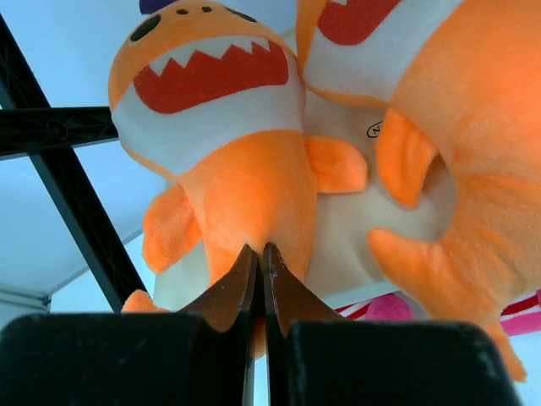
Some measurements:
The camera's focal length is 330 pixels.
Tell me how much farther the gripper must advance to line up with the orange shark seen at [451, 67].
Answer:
Around 3.2 cm to go.
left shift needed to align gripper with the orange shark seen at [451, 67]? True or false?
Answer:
false
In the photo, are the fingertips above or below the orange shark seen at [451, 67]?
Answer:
The fingertips appear below the orange shark seen at [451, 67] in the photo.
